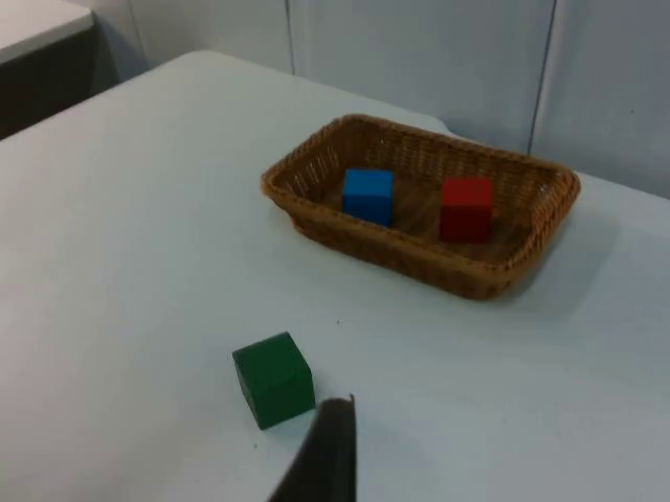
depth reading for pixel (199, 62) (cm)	107.3
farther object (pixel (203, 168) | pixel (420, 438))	pixel (203, 168)
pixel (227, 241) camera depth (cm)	70.1
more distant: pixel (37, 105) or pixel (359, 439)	pixel (37, 105)
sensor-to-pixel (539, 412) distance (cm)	51.1
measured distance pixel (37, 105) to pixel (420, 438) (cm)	119.4
